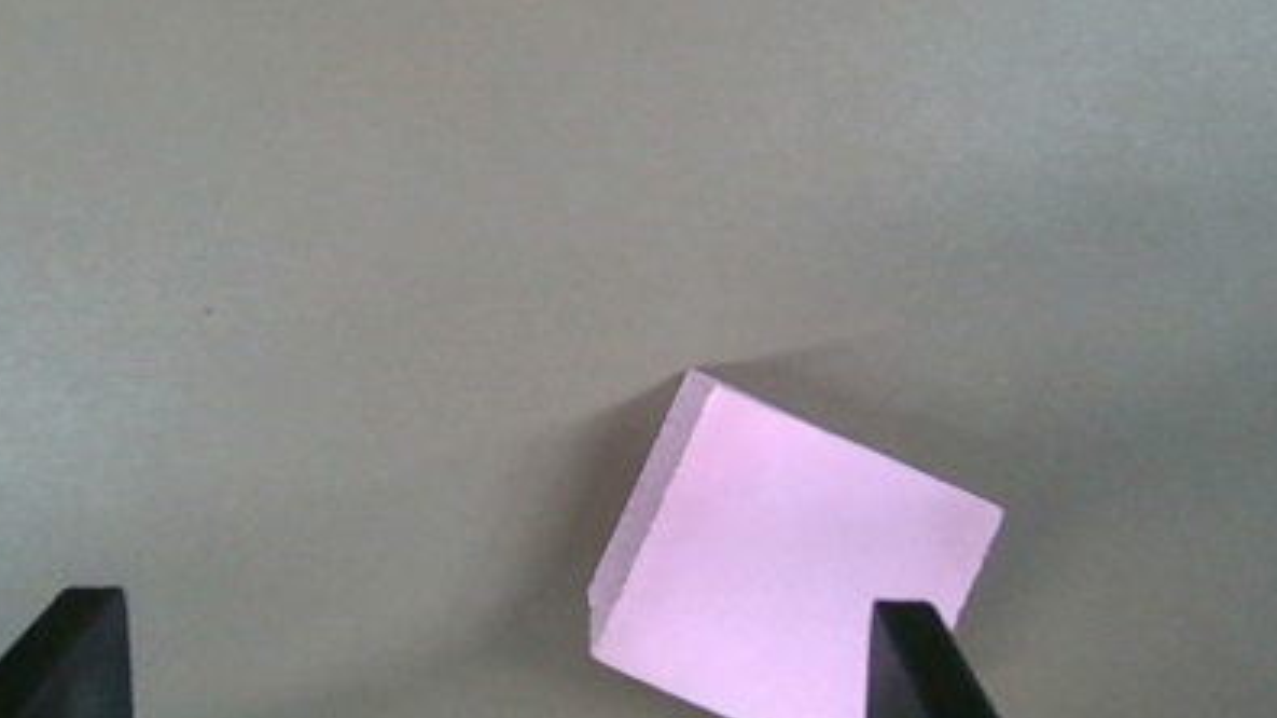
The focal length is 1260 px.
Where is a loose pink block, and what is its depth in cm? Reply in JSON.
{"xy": [780, 574], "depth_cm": 24.6}
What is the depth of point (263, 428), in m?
0.306
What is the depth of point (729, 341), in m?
0.309
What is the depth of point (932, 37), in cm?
31.6
